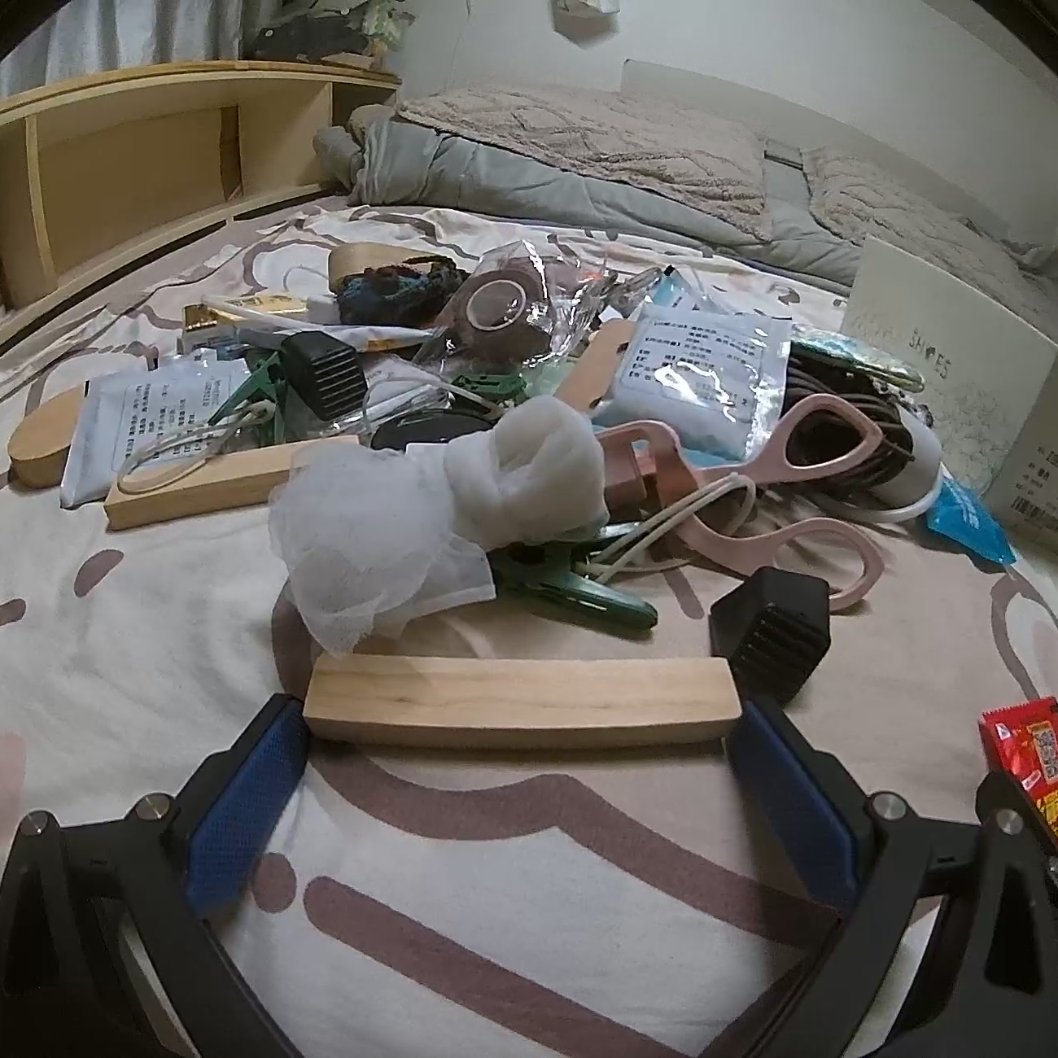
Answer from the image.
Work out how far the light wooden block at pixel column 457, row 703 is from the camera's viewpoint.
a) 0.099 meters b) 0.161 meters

a)

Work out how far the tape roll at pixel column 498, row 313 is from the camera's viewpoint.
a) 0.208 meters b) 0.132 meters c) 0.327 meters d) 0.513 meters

a)

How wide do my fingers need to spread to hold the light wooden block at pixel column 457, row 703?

0.019 meters

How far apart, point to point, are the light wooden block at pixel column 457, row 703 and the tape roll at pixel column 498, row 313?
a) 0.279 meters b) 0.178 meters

b)

